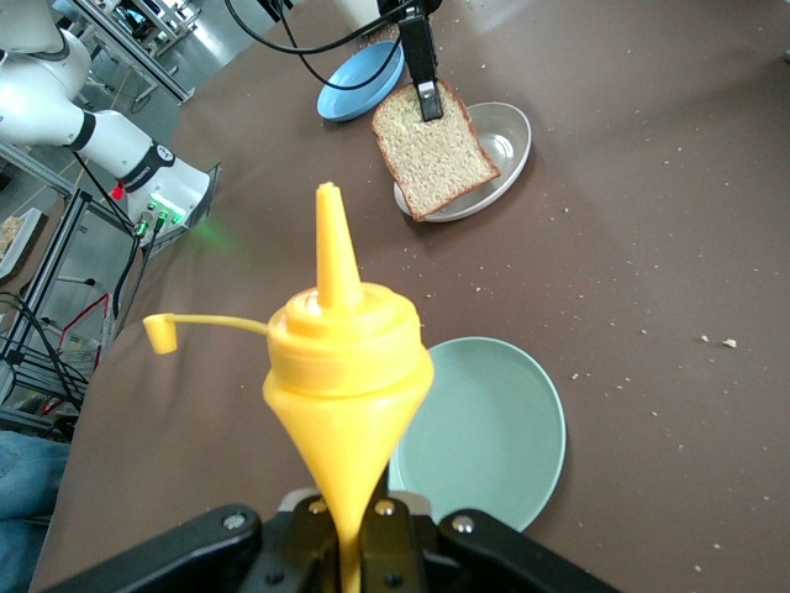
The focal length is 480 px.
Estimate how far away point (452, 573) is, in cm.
10.6
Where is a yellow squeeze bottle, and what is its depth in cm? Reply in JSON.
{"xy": [347, 383], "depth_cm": 10.8}
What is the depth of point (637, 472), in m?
0.369
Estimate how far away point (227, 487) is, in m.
0.596
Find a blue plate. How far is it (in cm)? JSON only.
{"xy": [338, 105], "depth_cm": 92.0}
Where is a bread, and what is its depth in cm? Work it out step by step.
Location: (437, 161)
Endpoints: (399, 88), (457, 197)
Span in pixels = √((457 - 399)² + (197 - 88)²) = 123 px
Physical span ≈ 16.1 cm
Distance from the camera = focal length · physical span / span in pixels = 480 · 16.1 / 123 = 62.8 cm
